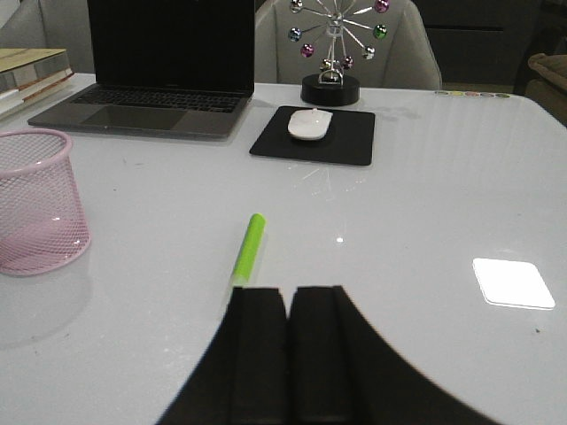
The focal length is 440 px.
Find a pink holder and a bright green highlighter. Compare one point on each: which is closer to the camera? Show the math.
Pink holder: at (37, 202), depth ≈ 34.7 cm
Bright green highlighter: at (248, 246), depth ≈ 38.6 cm
Compare the depths: 34.7 < 38.6
Closer to the camera: pink holder
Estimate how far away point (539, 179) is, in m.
0.536
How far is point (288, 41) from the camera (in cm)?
100.2
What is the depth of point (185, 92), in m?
0.785
